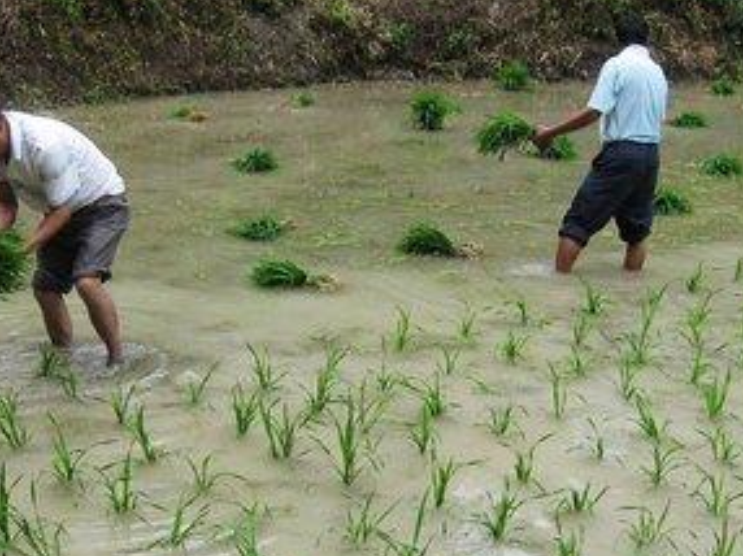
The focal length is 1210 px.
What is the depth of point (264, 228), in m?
6.95
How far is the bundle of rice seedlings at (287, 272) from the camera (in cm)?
582.4
